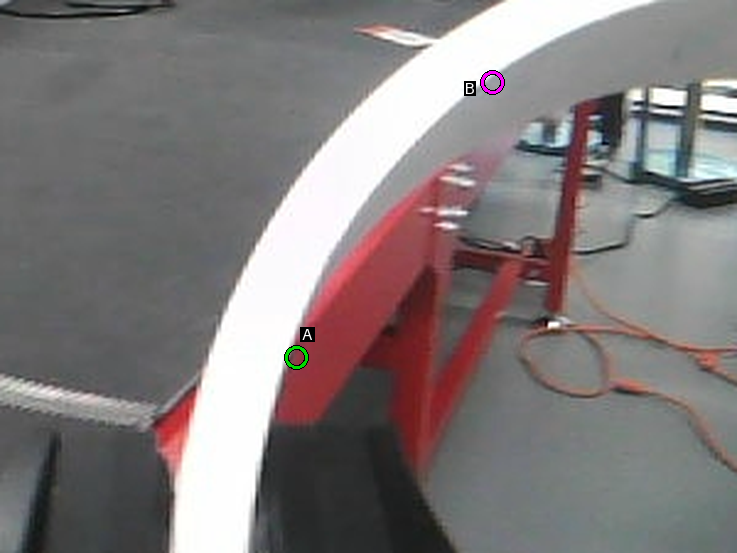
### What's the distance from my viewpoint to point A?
approx. 35.8 in

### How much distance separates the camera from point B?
approx. 6.2 in

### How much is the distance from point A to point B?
approx. 29.8 in

